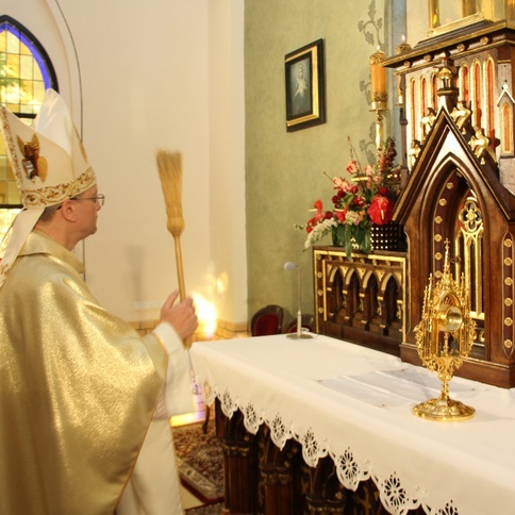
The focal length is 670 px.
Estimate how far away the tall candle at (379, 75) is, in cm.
407.0
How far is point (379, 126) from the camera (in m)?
4.15
